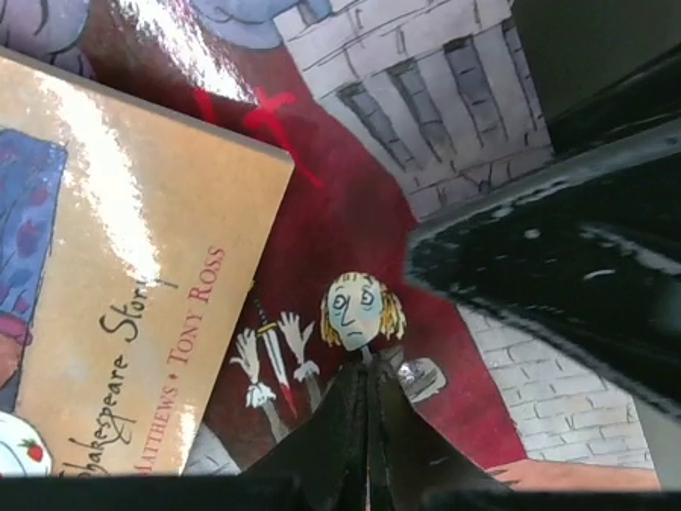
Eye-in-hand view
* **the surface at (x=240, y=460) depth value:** 14.0 cm
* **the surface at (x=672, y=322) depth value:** 9.1 cm
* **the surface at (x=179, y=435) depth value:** 12.7 cm
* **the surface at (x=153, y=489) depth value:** 3.3 cm
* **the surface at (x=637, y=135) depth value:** 8.0 cm
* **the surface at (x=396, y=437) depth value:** 9.2 cm
